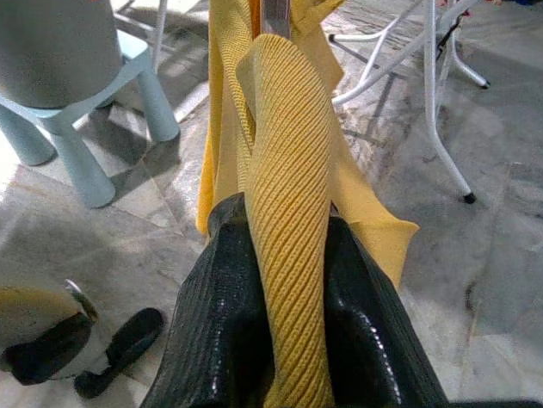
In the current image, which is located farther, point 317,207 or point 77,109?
point 77,109

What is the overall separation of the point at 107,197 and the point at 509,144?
4.039ft

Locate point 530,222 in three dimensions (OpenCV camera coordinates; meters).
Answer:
(0.721, 0.051, 0.975)

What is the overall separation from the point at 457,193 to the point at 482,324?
0.36m

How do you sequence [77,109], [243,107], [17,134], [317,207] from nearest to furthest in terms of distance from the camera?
[317,207], [243,107], [77,109], [17,134]

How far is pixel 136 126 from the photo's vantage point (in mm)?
1042

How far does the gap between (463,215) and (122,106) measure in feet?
3.46

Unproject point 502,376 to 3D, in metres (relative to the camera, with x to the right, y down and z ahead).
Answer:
(0.505, 0.376, 0.770)

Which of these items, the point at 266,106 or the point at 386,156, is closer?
the point at 266,106

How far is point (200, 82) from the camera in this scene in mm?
1167

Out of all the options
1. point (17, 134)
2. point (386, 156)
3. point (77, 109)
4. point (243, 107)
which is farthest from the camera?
point (386, 156)

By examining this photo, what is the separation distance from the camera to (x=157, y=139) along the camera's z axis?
1001mm

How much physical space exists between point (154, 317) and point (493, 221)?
0.91 metres

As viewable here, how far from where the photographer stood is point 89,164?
818 millimetres

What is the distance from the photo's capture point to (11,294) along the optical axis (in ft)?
1.01

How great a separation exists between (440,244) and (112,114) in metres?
1.01

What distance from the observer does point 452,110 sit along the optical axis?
3.931 ft

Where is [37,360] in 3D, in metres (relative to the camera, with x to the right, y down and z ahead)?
(-0.237, 0.158, 0.355)

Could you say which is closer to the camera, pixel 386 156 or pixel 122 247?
pixel 122 247

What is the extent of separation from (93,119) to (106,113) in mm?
42

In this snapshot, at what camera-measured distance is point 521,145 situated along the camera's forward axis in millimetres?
1134

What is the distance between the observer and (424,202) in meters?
0.98

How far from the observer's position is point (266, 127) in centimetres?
6.6
